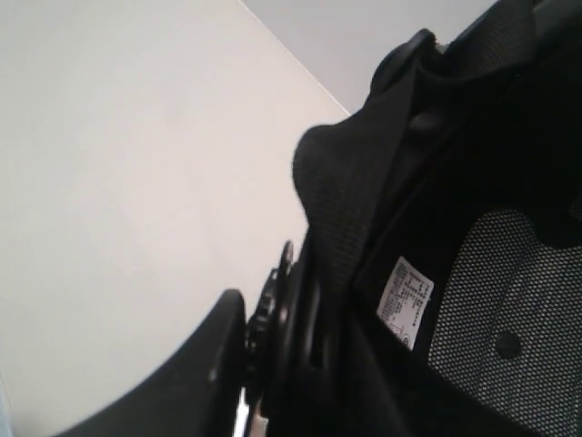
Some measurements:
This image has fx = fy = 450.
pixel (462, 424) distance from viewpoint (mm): 62
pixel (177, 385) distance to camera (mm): 73
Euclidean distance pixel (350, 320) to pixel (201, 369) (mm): 35
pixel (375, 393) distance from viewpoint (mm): 73
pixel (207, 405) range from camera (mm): 68
